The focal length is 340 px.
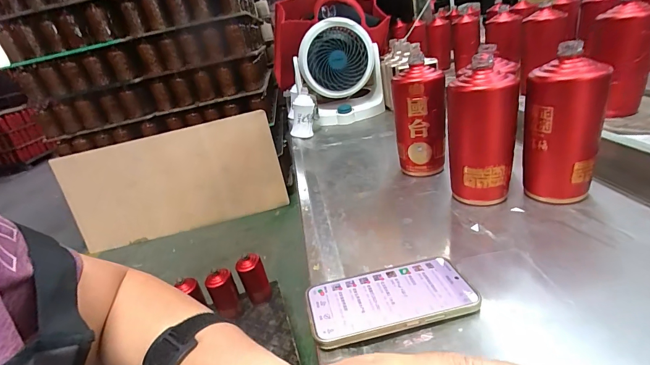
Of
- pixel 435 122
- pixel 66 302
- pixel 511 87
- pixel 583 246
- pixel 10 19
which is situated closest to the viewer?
pixel 66 302

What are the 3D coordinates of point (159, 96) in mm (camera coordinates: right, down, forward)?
(-839, -434, 1745)

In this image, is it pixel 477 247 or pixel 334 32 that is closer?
pixel 477 247

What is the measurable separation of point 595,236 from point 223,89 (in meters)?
1.661

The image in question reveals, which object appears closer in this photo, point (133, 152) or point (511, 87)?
point (511, 87)

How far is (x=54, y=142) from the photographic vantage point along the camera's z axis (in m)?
1.803

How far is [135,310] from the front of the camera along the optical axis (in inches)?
11.22

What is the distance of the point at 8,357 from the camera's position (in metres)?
0.182

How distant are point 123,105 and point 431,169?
5.558 ft

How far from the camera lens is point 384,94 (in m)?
1.026

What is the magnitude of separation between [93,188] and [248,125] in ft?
2.856

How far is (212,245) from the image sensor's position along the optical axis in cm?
191.0

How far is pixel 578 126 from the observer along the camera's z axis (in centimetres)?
40.5

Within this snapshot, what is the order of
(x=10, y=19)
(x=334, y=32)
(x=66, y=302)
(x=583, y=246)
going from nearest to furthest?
(x=66, y=302)
(x=583, y=246)
(x=334, y=32)
(x=10, y=19)

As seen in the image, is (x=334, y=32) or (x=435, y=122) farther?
(x=334, y=32)

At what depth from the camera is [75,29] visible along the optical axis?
5.164ft

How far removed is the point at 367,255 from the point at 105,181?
5.888ft

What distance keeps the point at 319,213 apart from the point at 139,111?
62.81 inches

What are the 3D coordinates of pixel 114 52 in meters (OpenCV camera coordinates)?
(-0.988, -0.612, 1.621)

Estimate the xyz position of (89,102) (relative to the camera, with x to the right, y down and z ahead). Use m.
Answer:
(-1.184, -0.403, 1.734)

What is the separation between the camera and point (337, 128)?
0.939m

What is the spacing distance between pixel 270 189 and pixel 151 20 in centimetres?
95.8

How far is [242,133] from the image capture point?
1.747 meters
